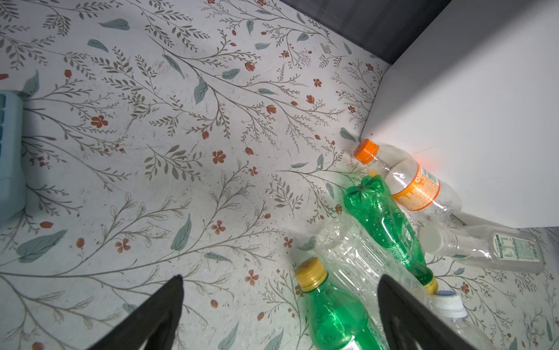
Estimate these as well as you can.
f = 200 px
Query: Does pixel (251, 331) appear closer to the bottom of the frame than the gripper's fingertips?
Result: yes
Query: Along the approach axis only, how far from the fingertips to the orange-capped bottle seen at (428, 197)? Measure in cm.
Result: 15.9 centimeters
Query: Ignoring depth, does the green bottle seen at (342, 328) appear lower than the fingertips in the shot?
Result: yes
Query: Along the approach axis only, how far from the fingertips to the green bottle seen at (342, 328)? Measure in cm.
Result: 3.7 centimeters
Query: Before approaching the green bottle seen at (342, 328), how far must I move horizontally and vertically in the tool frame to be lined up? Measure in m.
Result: 0.057 meters right, then 0.105 meters down
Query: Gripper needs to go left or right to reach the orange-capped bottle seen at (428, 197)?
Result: right
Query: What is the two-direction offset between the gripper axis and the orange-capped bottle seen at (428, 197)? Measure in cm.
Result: 20.1 centimeters right, then 5.5 centimeters down
